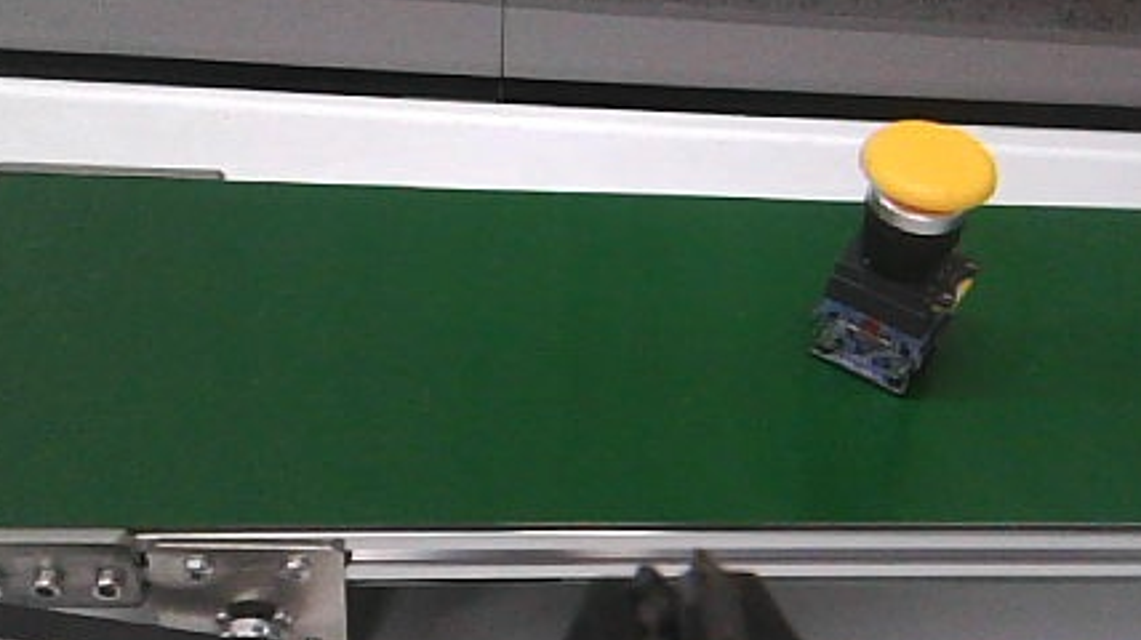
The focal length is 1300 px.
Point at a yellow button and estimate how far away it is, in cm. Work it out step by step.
Pixel: (926, 166)
Edge pixels: (861, 154), (994, 181)
Size in the image = √((994 - 861)² + (181 - 154)²) = 136 px
Actual size ≈ 3.7 cm
Distance from the camera = focal length × actual size / size in the image = 1300 × 3.7 / 136 = 35.4 cm
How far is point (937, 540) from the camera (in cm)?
36.5
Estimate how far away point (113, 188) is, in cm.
43.1
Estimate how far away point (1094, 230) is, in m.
0.469
